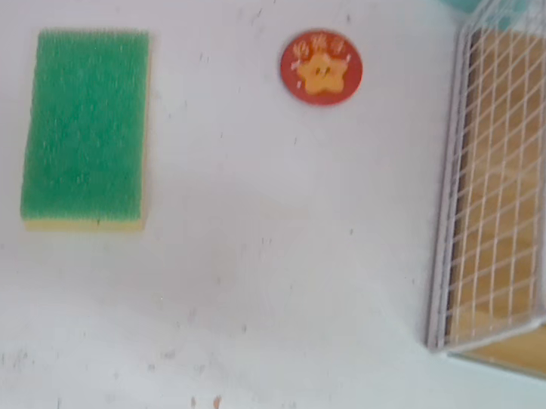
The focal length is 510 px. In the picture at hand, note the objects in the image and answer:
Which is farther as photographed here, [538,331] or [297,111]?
[297,111]

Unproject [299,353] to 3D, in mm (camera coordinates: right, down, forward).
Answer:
(13, 76, 278)

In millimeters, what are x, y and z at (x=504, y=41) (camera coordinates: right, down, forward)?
(130, -87, 363)

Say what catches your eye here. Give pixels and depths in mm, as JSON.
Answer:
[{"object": "small round orange disc", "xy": [321, 65], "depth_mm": 343}]

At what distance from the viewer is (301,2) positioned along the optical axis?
366 millimetres

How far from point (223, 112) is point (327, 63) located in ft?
0.227

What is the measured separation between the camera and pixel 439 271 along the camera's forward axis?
305 mm

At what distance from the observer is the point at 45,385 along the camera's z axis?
0.796 ft

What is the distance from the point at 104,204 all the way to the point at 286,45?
15.6cm

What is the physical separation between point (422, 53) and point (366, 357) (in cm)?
18.5

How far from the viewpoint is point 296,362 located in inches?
10.84

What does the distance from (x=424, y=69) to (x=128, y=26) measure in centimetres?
18.8

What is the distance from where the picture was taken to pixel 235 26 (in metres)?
0.350

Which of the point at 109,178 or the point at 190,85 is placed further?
the point at 190,85

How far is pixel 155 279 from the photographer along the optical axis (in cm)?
27.7

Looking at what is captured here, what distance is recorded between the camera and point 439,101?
35.4cm

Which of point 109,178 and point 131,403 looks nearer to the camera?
point 131,403

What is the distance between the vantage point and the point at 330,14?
14.41 inches
